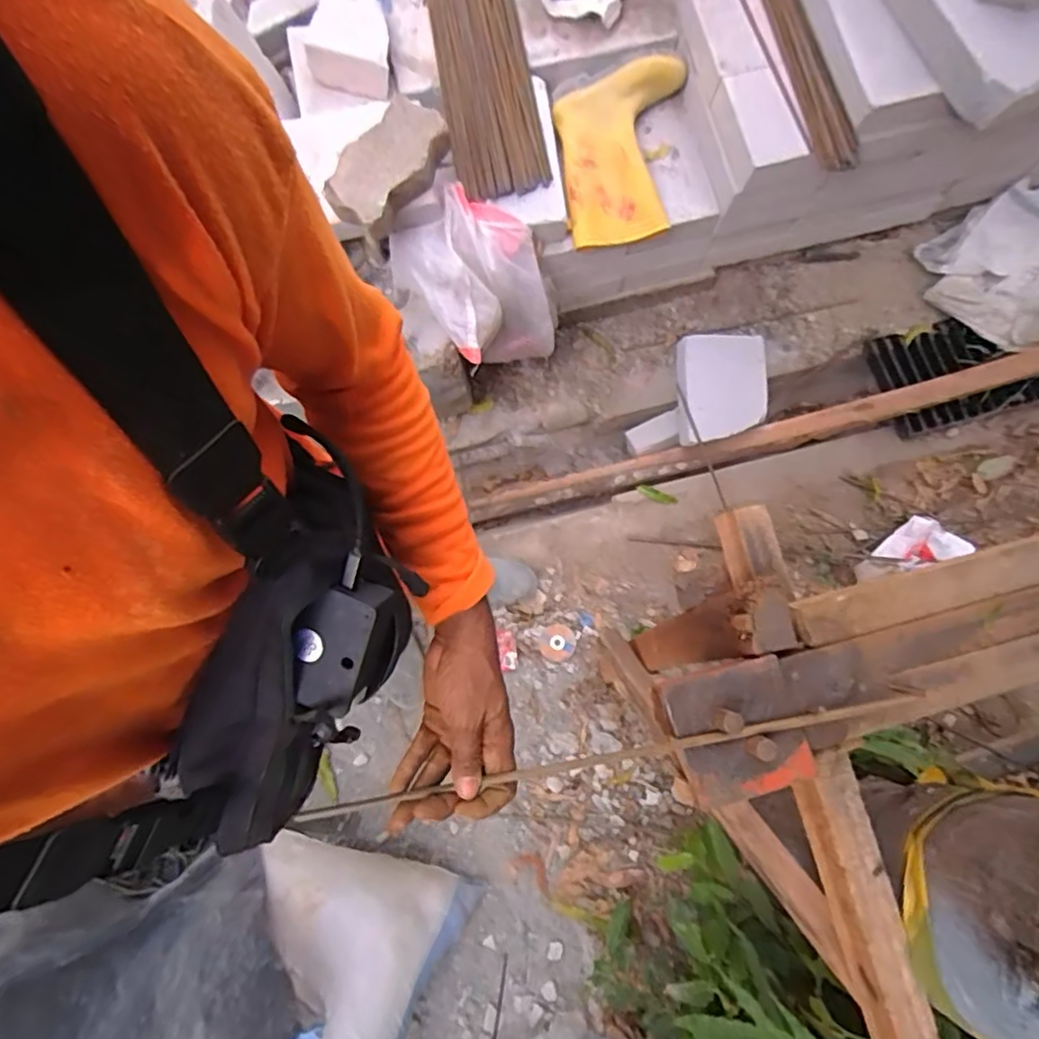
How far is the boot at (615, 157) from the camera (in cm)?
130.7
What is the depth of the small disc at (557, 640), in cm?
145.2
